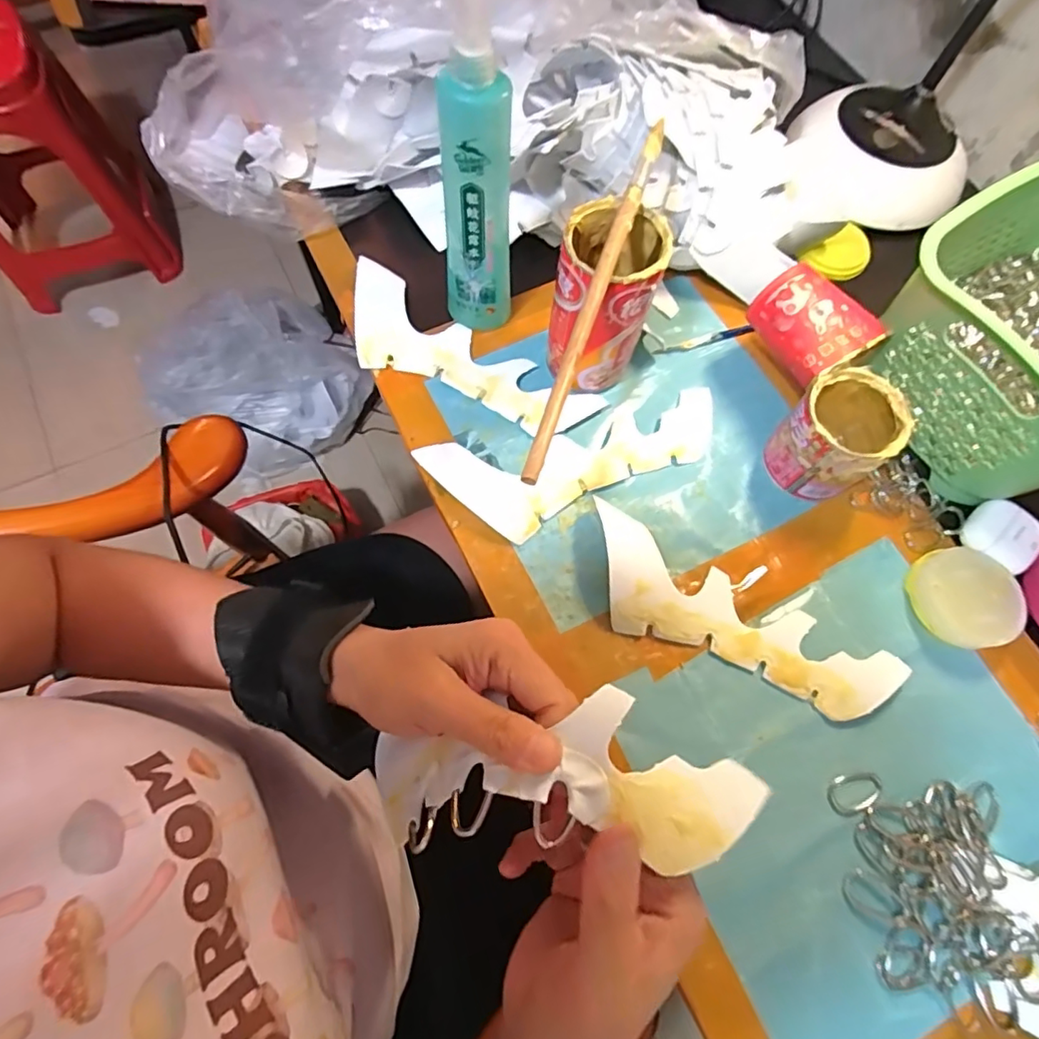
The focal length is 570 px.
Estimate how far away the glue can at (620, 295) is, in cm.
39.6
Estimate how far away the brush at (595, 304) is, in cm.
31.7
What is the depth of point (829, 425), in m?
0.364
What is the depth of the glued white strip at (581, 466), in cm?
41.4
